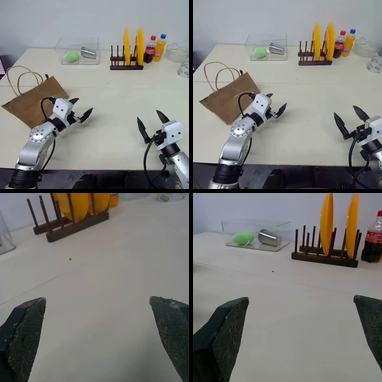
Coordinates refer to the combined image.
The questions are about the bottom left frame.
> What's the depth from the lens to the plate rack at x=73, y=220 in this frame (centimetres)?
41.3cm
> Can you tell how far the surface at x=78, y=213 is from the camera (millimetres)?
411mm
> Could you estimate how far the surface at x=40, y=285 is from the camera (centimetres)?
25.2cm
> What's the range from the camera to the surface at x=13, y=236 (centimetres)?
48.0cm
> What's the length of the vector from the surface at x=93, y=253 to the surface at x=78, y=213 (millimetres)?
167mm
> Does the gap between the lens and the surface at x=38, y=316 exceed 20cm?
No
